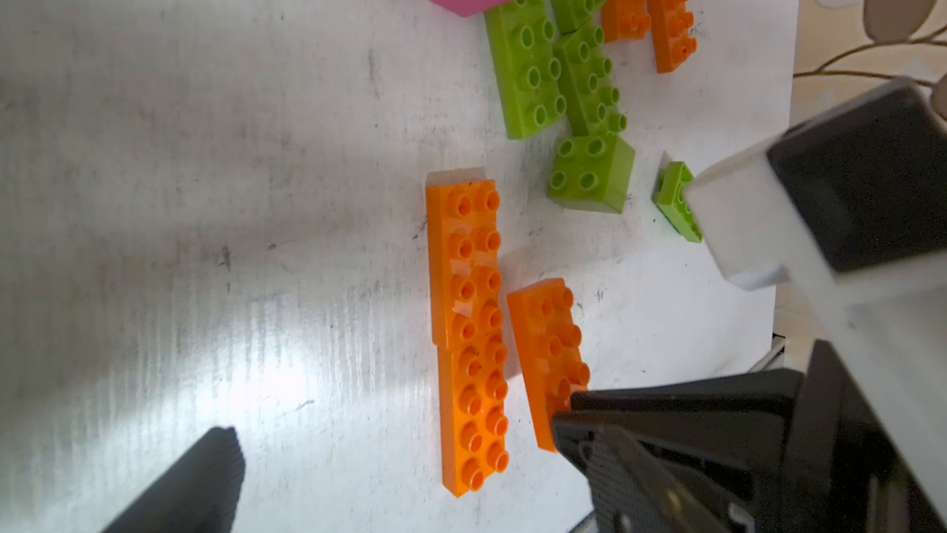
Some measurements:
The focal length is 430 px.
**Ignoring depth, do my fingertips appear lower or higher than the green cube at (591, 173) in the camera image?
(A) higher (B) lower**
B

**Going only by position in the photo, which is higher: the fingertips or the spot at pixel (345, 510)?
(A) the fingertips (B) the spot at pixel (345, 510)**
A

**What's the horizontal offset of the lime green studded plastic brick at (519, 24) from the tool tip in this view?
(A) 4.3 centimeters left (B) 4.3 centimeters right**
B

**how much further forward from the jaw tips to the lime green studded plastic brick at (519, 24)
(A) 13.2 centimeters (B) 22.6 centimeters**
A

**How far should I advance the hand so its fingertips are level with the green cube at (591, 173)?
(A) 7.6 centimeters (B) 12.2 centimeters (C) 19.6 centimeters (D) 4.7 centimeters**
B

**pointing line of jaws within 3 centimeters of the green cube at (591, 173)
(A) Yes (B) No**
B

